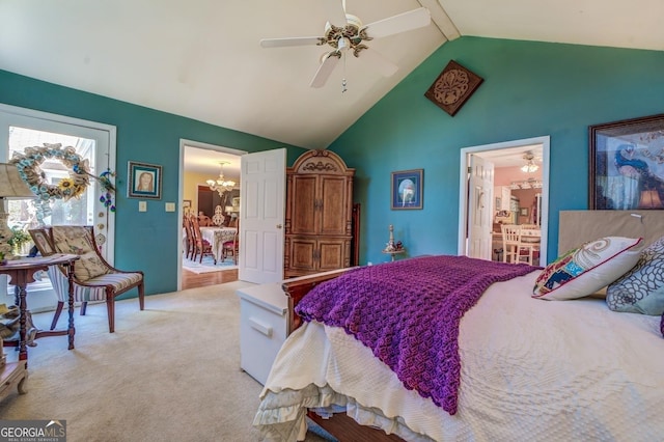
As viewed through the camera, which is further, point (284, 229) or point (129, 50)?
point (284, 229)

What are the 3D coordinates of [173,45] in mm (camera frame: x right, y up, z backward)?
(-1608, 1787, -2859)

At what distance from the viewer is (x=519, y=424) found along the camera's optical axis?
2.54 ft

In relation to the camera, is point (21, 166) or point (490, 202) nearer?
point (21, 166)

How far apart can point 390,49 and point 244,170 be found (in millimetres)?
2758

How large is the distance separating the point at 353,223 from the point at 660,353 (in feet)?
13.4

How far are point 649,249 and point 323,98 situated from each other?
380cm

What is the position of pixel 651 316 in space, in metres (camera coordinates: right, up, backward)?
(1.19, -0.36, -1.05)

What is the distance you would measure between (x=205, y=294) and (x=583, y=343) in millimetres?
3829

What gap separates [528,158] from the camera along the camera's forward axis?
5.19 metres

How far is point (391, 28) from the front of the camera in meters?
2.02

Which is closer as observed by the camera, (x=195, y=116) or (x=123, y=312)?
(x=123, y=312)

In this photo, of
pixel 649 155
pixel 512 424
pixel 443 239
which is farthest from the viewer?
pixel 443 239

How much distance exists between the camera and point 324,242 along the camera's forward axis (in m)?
4.34

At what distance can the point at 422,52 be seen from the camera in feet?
12.6

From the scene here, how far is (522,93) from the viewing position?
319 centimetres

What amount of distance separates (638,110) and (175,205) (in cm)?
514

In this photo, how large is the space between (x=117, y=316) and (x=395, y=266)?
9.46 feet

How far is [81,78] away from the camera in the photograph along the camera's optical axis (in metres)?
2.96

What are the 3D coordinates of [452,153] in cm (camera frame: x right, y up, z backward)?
(160, 90, -372)

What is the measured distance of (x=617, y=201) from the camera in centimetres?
261

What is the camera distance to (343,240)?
437 cm

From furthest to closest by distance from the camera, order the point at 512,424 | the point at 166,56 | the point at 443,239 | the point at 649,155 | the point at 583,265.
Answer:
the point at 443,239 → the point at 166,56 → the point at 649,155 → the point at 583,265 → the point at 512,424
